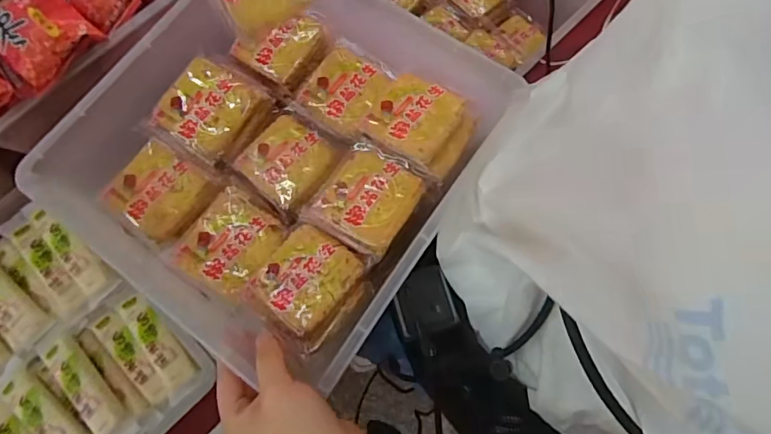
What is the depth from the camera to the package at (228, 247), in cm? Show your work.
Edge pixels: (259, 205), (195, 280)
Real size across the line of sight ~ 8.3 cm
Apparent size = sqrt((259 - 195)**2 + (280 - 205)**2) = 99 px
Focal length ~ 490 px
Depth = focal length * real size / apparent size = 490 * 8.3 / 99 = 41.1 cm
